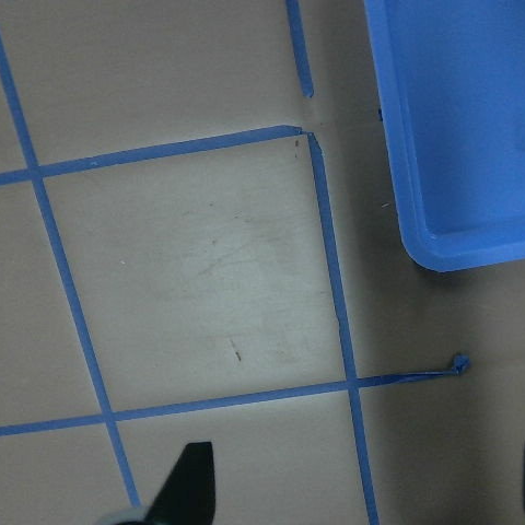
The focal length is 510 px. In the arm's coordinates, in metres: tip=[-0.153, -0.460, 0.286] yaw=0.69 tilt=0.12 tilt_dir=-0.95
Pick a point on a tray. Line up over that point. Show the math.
Tray: at (417, 219)
Going straight down, the gripper lands at: (350, 253)
Offset right in the image ≈ 0.055 m
Offset up in the image ≈ 0.032 m
Image right, in the arm's axes = (cos(yaw), sin(yaw)) = (cos(0.69), sin(0.69)) = (0.771, 0.637)
Image up, in the arm's axes = (-sin(yaw), cos(yaw)) = (-0.637, 0.771)
Move = offset right × image right + offset up × image up = 0.055 × (0.771, 0.637) + 0.032 × (-0.637, 0.771) = (0.022, 0.060) m
New position = tip + move = (-0.153, -0.460) + (0.022, 0.060) = (-0.131, -0.400) m
Distance to move = √(0.022² + 0.060²) = 0.064 m
Lined up already (within 0.02 m)? 0.064 ≥ 0.02, so no
